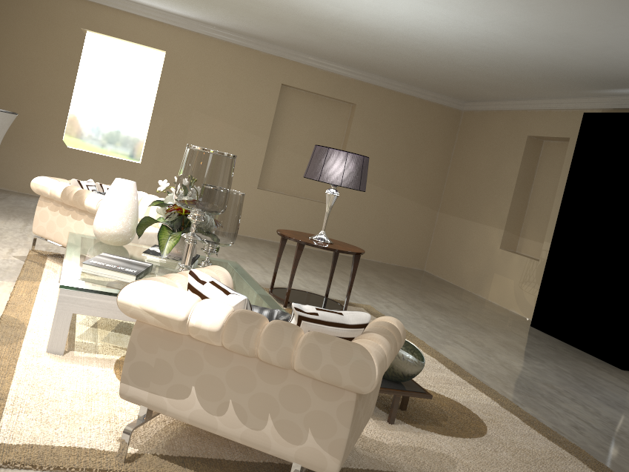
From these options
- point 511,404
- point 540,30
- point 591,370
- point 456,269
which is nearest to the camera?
point 511,404

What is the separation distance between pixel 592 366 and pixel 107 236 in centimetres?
388

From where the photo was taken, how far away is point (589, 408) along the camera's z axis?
4045mm

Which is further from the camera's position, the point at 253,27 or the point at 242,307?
the point at 253,27

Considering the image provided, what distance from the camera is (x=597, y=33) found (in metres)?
4.46

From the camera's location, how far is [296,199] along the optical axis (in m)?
8.30

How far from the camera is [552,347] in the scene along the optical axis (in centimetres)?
570

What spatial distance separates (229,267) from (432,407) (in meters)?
2.70

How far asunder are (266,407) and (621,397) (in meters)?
3.40

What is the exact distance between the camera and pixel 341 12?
5489 mm

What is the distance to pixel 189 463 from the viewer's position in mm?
2139

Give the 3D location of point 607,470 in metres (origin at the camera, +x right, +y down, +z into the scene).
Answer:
(1.30, 1.04, 3.03)

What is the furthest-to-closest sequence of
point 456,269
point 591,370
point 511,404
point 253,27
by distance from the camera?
point 456,269
point 253,27
point 591,370
point 511,404

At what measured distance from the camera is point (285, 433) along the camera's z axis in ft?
6.50

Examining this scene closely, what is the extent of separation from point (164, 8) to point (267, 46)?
4.33ft

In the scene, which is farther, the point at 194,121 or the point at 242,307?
the point at 194,121

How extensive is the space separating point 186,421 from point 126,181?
80.3 inches

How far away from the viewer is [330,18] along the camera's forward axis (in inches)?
229

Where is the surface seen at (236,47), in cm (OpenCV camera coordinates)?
(-93, -226, 772)

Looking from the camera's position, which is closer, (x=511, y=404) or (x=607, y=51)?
(x=511, y=404)

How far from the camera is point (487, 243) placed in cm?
787

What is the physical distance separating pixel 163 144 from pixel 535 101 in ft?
14.2

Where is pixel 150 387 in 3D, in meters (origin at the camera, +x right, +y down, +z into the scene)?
(-0.52, 0.48, 2.09)
